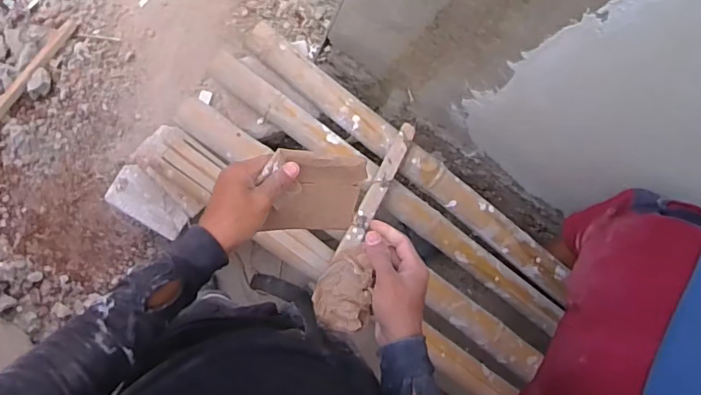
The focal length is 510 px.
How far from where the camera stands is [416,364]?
20.67 inches

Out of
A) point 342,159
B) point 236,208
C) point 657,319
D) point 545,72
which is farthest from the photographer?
point 545,72

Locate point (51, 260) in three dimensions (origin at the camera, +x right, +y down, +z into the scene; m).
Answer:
(-0.799, 0.166, 1.279)

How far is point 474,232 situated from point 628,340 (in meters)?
0.542

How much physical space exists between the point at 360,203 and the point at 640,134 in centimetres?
56.8

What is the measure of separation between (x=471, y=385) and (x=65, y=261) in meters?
1.064

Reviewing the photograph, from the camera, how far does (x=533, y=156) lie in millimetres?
1271

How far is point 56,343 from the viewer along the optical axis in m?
0.398

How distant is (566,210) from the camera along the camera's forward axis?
134.4cm

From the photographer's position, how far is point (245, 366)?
0.409 metres

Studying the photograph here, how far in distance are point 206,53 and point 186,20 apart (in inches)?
5.52

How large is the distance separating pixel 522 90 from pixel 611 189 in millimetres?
363

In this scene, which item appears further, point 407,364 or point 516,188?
point 516,188

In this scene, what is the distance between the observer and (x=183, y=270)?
1.471ft

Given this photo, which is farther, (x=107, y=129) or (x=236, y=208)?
(x=107, y=129)

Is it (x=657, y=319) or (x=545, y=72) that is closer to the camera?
(x=657, y=319)

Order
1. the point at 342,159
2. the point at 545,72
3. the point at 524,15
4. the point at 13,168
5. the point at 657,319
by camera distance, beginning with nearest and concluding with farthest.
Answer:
1. the point at 342,159
2. the point at 657,319
3. the point at 524,15
4. the point at 545,72
5. the point at 13,168

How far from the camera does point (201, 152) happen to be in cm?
108.0

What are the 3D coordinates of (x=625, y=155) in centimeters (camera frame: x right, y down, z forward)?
(56.1, -8.8, 109.7)

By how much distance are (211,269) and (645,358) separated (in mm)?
575

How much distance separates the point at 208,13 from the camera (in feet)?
5.046

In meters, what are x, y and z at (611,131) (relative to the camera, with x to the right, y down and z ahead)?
(0.526, -0.136, 1.081)

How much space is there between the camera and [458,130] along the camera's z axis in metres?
1.318
